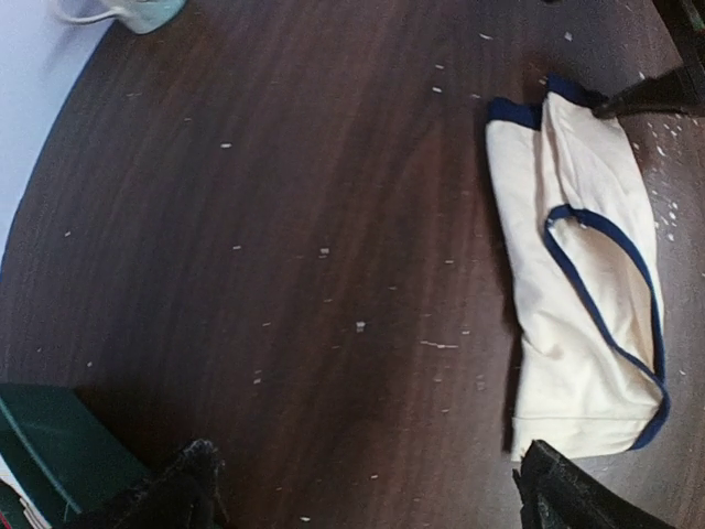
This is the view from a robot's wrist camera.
Query: Suppose another picture is butted against this photo's left edge. Is the green divided organizer box located at (67, 462) nearer that shared border than the opposite edge?
Result: yes
Query: To keep the cloth located at (576, 215) in the shot while discarding one half, left or right, which half goes?
Result: left
